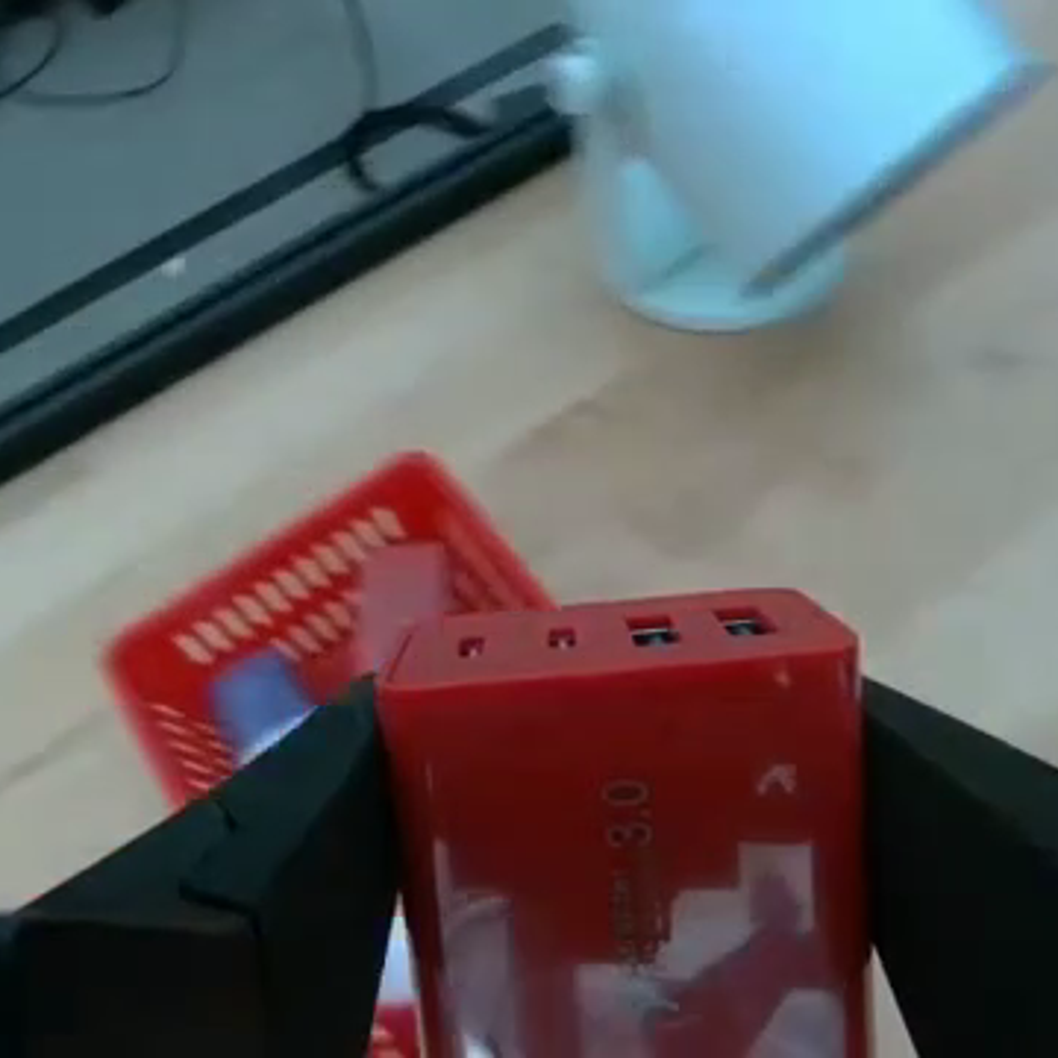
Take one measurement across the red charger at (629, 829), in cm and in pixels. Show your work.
Physical size ≈ 4.2 cm
Edges: (404, 836), (860, 822)
Apparent size = √((860 − 404)² + (836 − 822)²) = 456 px
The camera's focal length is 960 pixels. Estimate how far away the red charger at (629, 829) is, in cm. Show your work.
Depth = focal length × physical size ÷ apparent size = 960 × 4.2 ÷ 456 = 8.8 cm
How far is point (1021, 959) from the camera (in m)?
0.070
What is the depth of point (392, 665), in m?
0.093
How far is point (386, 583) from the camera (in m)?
0.277
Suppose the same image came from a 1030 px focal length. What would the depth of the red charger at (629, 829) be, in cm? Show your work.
Depth = focal length × physical size ÷ apparent size = 1030 × 4.2 ÷ 456 = 9.5 cm
